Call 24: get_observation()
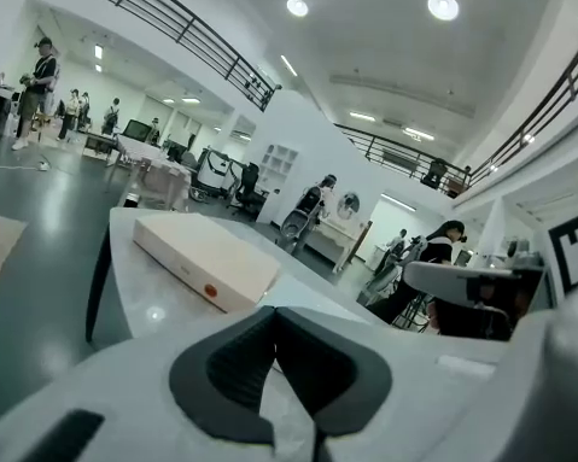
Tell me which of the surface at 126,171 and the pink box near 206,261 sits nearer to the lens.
the pink box near 206,261
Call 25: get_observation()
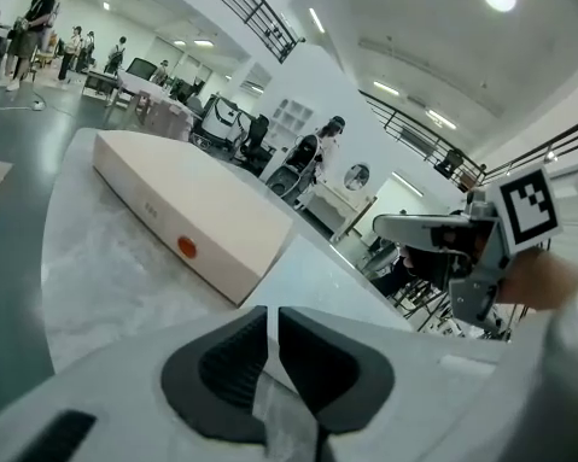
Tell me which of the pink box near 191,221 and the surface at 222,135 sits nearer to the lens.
the pink box near 191,221
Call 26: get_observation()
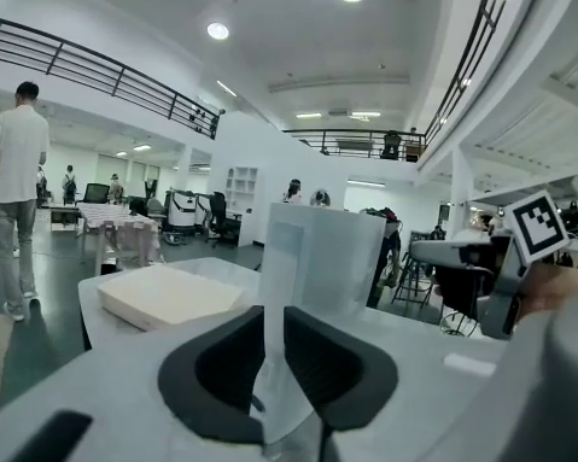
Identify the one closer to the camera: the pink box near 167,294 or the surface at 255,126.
the pink box near 167,294
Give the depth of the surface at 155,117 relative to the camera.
approximately 3.12 m
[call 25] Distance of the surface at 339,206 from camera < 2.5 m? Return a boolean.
false
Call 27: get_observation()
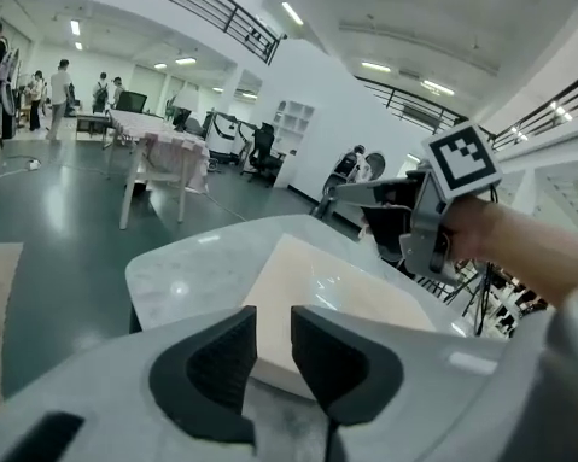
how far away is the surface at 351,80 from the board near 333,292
approximately 4.27 m
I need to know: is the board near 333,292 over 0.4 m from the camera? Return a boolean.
false
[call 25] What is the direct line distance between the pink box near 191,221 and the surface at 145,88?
approximately 1.57 m
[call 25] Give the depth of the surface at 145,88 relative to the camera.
approximately 0.87 m
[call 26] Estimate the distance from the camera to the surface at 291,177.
approximately 3.97 m
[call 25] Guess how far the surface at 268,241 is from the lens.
approximately 0.25 m
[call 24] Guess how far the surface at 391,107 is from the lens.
approximately 5.88 m
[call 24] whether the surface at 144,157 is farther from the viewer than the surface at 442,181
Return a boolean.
false
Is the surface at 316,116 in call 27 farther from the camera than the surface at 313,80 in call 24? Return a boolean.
false
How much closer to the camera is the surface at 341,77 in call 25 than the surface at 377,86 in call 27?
0.90 m
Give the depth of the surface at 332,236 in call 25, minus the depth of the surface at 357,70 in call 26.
-1.26 m
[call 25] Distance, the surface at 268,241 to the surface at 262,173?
approximately 3.75 m
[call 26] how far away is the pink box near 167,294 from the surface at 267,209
approximately 3.91 m
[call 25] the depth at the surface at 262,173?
approximately 3.74 m
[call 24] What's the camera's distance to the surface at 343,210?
approximately 3.73 m
